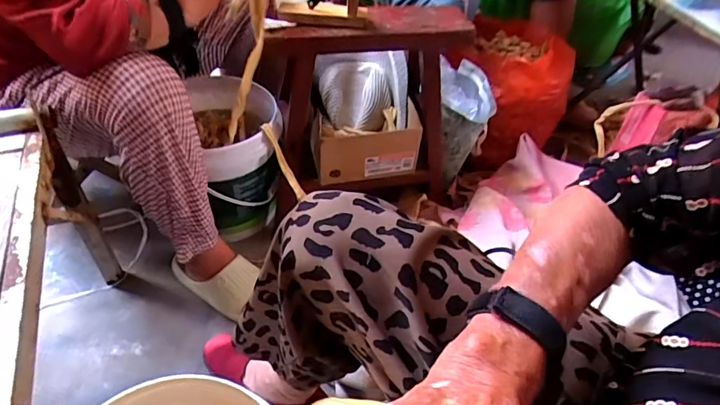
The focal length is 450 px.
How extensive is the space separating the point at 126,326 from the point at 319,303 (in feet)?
2.018

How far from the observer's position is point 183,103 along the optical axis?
0.631 m

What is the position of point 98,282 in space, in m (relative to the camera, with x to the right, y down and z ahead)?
(-0.522, 0.159, 0.895)

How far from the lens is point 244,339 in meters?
0.575

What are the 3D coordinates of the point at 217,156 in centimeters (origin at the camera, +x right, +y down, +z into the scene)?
(-25.0, -8.0, 78.5)

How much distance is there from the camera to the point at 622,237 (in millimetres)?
325

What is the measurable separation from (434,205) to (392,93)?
0.926 feet

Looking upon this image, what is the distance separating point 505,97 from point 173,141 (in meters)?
0.778

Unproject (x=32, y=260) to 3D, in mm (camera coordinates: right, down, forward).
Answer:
(-350, 62, 479)

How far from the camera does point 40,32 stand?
55.7 centimetres

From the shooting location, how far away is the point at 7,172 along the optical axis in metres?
0.563

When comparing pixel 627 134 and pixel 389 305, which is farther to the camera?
pixel 627 134

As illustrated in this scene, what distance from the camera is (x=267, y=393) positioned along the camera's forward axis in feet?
2.190

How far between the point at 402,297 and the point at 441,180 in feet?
2.317

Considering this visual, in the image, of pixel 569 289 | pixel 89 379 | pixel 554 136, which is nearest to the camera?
pixel 569 289

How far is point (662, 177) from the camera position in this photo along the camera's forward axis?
310 millimetres

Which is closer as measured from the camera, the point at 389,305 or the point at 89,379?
the point at 389,305

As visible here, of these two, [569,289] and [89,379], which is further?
[89,379]

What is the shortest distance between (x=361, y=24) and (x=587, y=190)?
0.546 meters

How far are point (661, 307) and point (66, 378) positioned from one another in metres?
1.006

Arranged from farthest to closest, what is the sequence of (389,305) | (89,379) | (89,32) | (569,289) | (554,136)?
(554,136) > (89,379) > (89,32) > (389,305) > (569,289)

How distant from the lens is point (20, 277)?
1.503 ft

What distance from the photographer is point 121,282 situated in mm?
896
